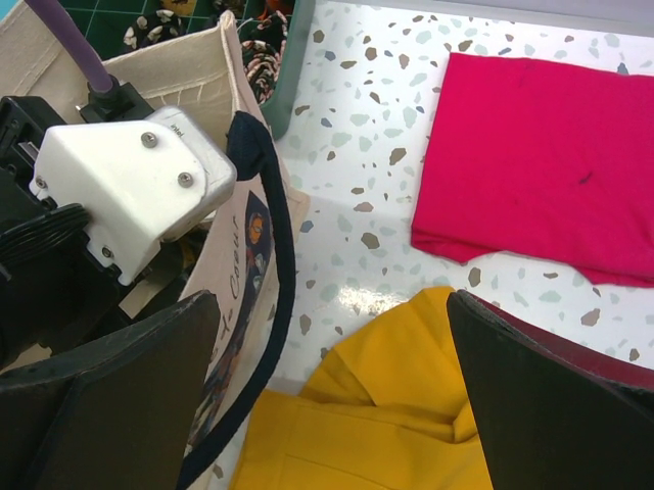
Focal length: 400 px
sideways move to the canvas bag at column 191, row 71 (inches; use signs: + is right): -3
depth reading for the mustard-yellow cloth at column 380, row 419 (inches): 14
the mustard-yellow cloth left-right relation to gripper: right
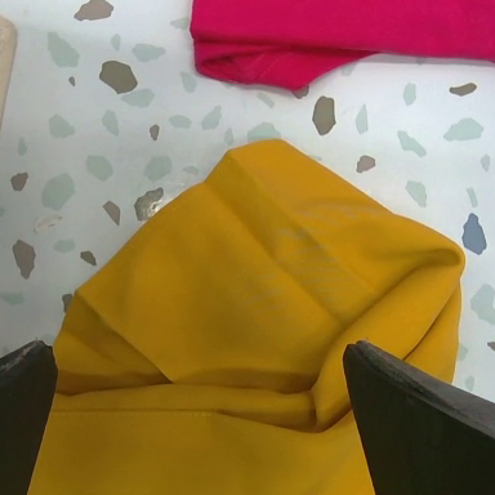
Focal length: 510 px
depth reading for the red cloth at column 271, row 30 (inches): 10
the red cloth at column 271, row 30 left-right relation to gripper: right
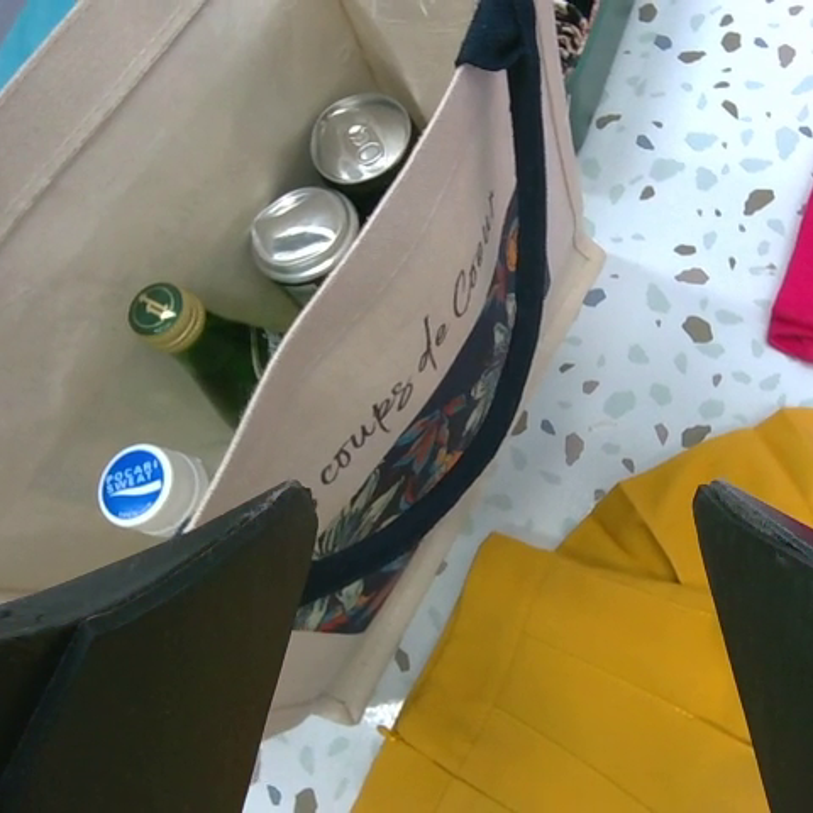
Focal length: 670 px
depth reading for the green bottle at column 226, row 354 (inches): 12
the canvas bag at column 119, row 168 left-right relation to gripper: left
